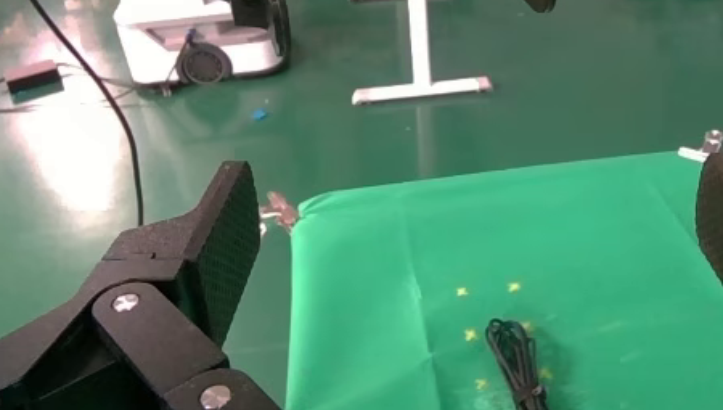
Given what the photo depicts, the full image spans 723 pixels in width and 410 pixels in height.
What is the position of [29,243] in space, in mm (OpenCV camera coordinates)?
(-842, 93, 1894)

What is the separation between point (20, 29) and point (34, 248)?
1481 mm

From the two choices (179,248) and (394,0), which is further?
(394,0)

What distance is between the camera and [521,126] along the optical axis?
2069 millimetres

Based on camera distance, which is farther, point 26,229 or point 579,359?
point 26,229

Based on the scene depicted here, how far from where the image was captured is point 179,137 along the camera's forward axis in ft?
7.23

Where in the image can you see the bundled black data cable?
[522, 377]

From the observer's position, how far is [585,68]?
228.9 centimetres

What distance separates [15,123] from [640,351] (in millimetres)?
2132

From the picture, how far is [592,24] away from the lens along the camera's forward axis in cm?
253.5

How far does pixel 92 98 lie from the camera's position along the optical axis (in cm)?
246.5

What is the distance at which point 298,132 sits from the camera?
215.6 centimetres

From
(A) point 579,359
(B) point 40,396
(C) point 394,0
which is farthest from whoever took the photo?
(C) point 394,0

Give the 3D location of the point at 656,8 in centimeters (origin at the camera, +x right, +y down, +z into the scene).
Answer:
(115.3, -76.4, 258.6)

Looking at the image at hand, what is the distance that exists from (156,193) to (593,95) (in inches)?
52.93

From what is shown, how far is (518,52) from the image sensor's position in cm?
242.4

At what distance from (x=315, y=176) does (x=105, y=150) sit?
2.281 feet

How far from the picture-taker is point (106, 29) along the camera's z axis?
2891mm
